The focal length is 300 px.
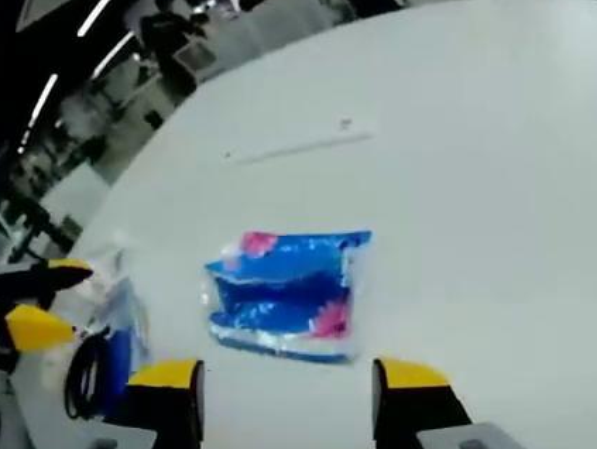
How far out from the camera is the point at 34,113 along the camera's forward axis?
10.168ft

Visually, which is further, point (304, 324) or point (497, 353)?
point (304, 324)

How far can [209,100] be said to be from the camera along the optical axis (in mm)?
776

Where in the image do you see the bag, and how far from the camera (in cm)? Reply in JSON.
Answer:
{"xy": [112, 321], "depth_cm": 30.9}

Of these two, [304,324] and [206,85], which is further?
[206,85]

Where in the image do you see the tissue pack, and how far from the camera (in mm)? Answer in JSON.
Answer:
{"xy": [285, 291], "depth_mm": 216}

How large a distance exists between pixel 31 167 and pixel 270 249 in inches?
207.91

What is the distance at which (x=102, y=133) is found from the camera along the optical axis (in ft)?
12.35

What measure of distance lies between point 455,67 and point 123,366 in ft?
1.86

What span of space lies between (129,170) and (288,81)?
520 millimetres

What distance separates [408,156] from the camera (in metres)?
0.28

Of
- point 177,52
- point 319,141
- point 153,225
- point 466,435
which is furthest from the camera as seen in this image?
point 177,52

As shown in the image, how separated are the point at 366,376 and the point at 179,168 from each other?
19.73 inches

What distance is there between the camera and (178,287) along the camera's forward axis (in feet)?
1.02

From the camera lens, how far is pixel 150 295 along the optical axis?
325 millimetres

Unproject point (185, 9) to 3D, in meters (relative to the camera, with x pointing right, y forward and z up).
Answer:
(-1.303, 2.703, 2.593)

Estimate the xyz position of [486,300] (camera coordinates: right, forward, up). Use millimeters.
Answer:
(123, 163, -49)

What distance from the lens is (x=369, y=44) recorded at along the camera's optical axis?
0.53 metres

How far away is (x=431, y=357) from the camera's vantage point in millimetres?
159
